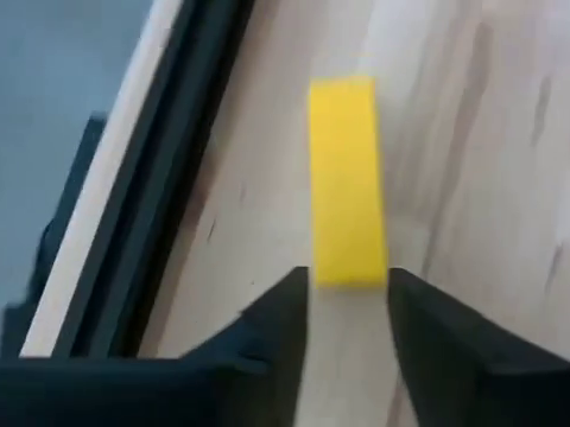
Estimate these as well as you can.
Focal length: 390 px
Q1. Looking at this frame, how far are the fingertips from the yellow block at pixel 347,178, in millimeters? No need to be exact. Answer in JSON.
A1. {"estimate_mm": 30}

